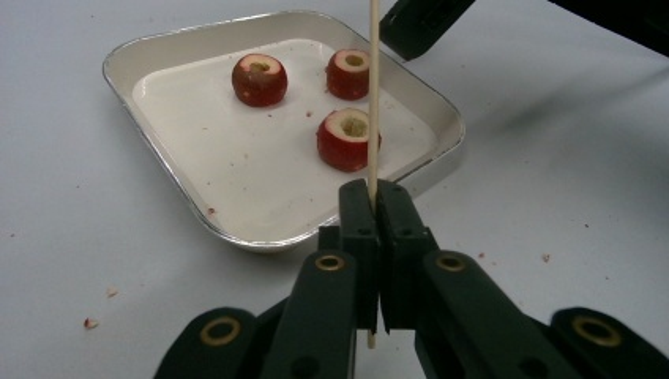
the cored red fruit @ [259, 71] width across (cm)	3
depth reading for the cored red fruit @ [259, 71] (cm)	18
